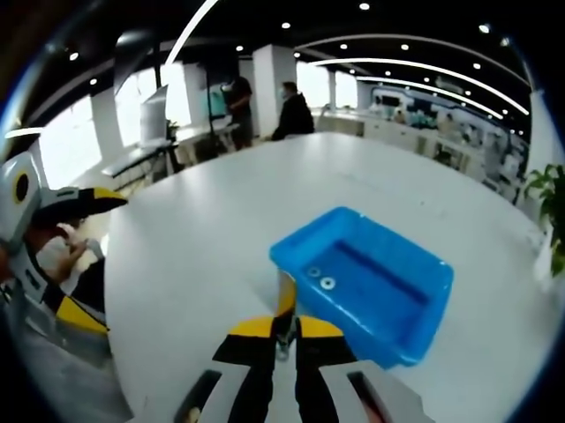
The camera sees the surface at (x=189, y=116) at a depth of 3247 mm.
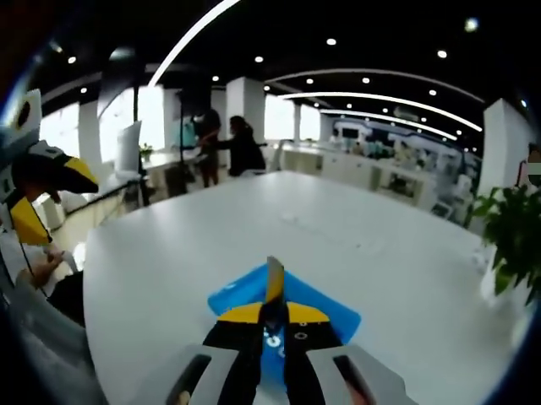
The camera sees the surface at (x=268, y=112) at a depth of 4456 mm.
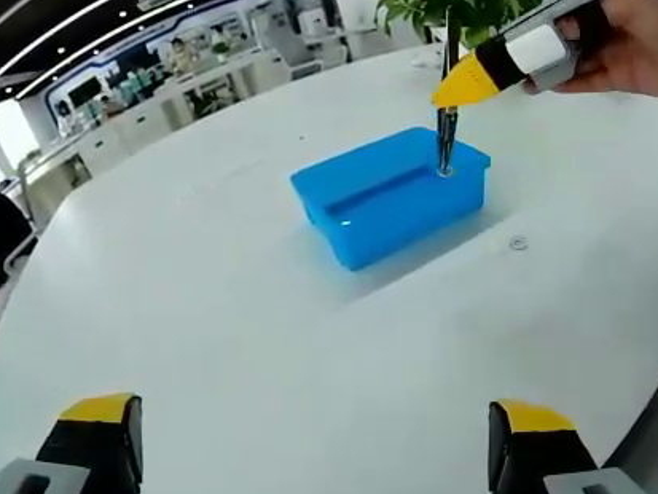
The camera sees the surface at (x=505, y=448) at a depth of 72 mm.
